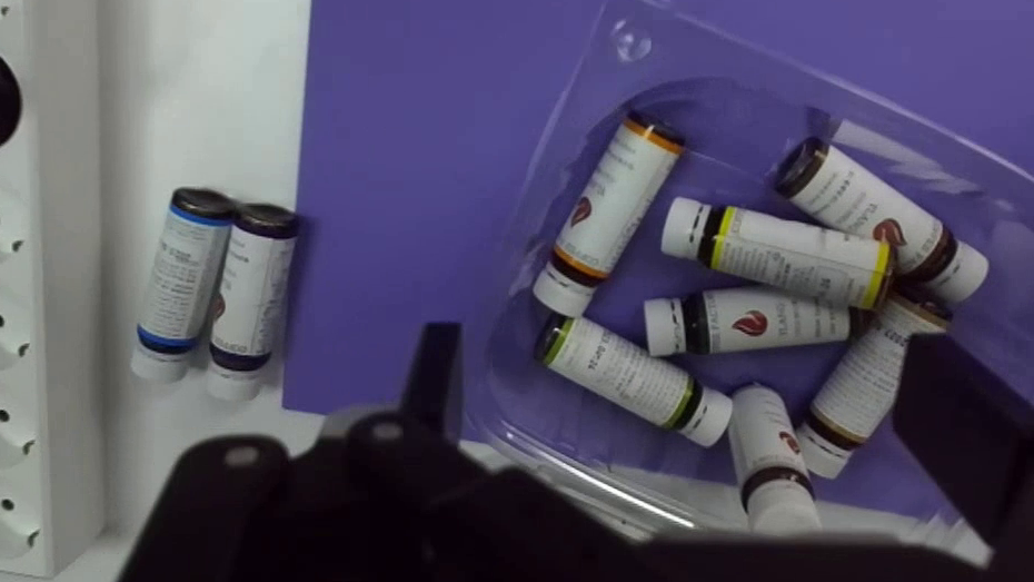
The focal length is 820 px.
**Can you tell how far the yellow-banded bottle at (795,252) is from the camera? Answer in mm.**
Estimated at 281 millimeters.

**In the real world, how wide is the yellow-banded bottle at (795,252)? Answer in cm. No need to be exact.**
Maybe 2 centimeters.

